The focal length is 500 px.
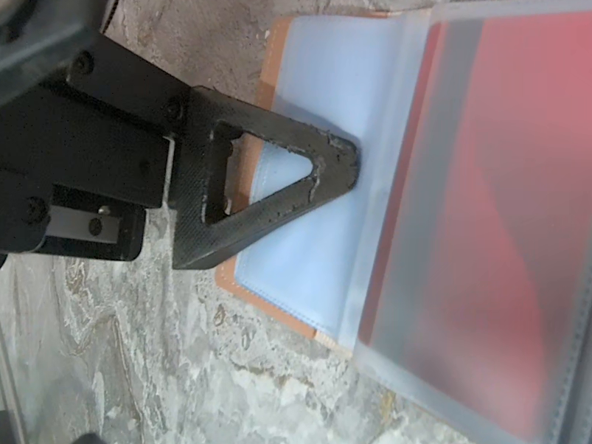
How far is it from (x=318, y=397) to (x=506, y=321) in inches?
3.06

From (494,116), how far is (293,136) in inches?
2.69

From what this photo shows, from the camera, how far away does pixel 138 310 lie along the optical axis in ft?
0.891

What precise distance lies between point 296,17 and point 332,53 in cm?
4.7

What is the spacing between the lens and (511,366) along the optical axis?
0.106 meters

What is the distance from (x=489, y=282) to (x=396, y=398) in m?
0.049

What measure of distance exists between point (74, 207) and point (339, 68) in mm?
99

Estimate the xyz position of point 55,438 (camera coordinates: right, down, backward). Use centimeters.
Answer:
(-14.4, 12.2, -33.3)

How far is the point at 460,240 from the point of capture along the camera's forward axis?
11.8 cm

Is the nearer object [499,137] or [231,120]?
[499,137]

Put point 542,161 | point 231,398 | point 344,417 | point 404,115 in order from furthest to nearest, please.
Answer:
point 231,398 > point 344,417 > point 404,115 > point 542,161

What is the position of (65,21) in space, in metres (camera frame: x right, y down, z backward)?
(-0.034, -0.028, -0.075)

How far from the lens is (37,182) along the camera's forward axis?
148 millimetres

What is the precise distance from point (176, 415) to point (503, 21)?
0.651 feet

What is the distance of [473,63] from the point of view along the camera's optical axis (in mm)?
119

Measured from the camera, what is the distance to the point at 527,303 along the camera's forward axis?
0.342ft

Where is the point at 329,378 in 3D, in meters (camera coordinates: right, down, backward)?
(0.012, 0.046, -0.163)

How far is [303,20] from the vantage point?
0.177 metres

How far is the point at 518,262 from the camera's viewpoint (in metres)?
0.106

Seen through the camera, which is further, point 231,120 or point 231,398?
point 231,398

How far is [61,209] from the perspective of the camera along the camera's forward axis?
0.553 feet

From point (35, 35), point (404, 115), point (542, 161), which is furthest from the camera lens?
point (404, 115)

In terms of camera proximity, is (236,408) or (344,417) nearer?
(344,417)
